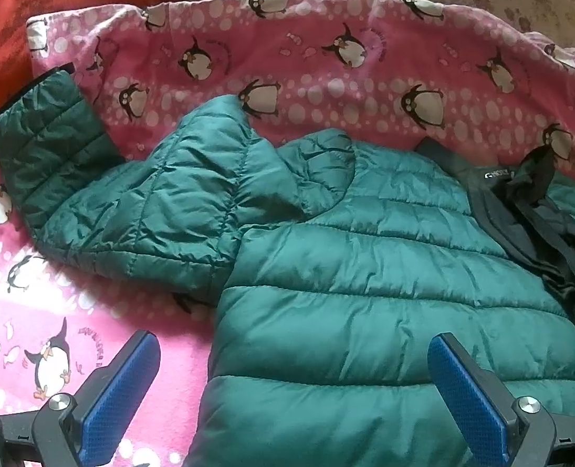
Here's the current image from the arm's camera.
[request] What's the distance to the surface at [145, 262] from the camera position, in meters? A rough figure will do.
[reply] 0.17
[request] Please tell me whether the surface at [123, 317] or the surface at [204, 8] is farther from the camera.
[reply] surface at [204, 8]
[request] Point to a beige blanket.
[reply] Not found.
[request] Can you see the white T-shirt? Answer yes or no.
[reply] No.
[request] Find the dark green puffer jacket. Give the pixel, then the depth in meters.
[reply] [377, 303], 0.15 meters
